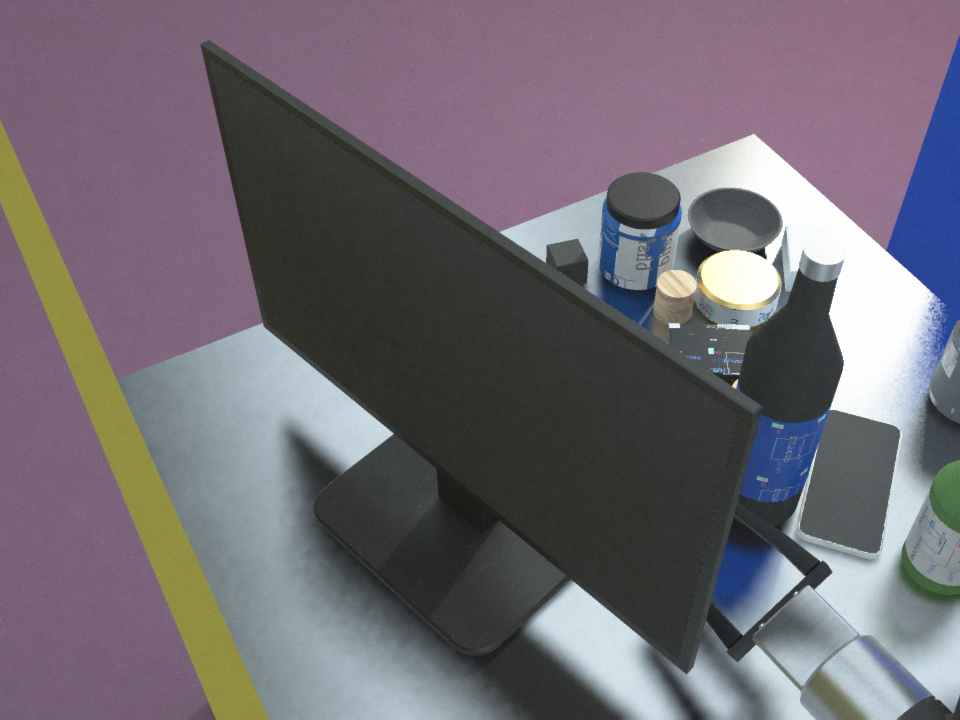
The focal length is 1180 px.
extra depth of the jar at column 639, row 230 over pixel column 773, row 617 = 30.8 cm.
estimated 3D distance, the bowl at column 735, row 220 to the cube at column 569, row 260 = 21.1 cm.
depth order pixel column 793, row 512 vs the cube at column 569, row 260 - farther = The cube at column 569, row 260.
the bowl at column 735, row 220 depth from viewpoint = 129.5 cm.
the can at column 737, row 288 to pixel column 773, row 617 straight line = 41.7 cm.
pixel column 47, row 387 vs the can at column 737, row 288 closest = The can at column 737, row 288.
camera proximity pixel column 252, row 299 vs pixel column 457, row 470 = Pixel column 457, row 470.
